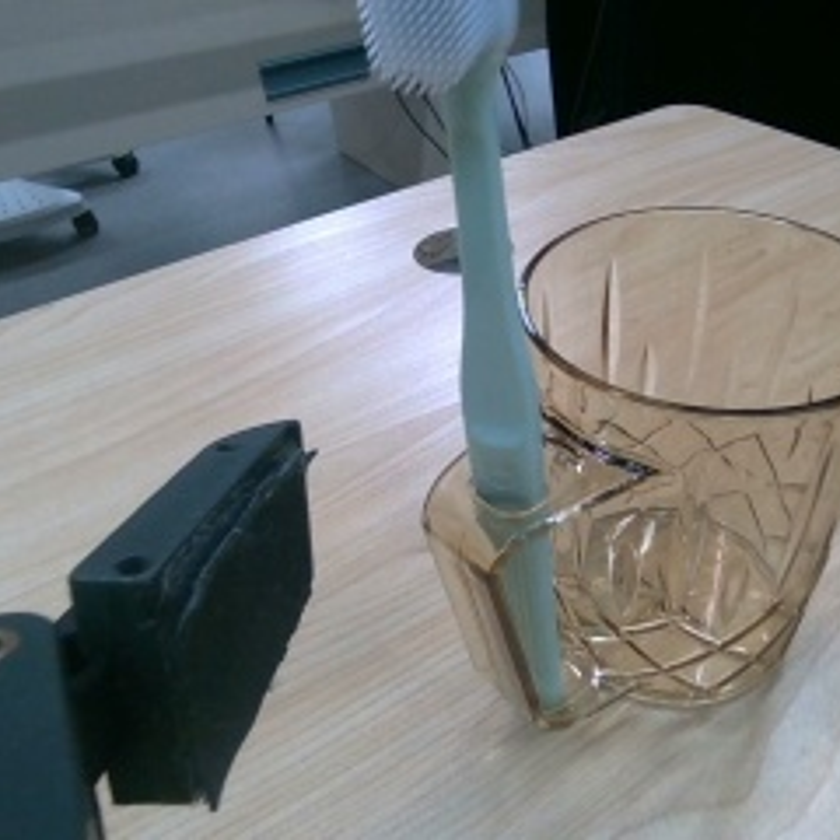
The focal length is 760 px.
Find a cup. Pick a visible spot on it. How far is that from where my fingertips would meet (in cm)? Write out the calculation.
Where the fingertips would meet: pixel (576, 470), depth ~ 11.4 cm
Cup: pixel (719, 323), depth ~ 19.4 cm
Ahead = object depth - fingertip depth = 19.4 - 11.4 = 8.0 cm
Right of the fingertips ~ 4.3 cm
Down from the fingertips ~ -3.2 cm
Total distance = sqrt(ahead**2 + right**2 + down**2) = sqrt(8.0**2 + 4.3**2 + (-3.2)**2) = 9.6 cm
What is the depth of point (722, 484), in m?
0.134
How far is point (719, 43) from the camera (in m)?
1.365
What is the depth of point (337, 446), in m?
0.271
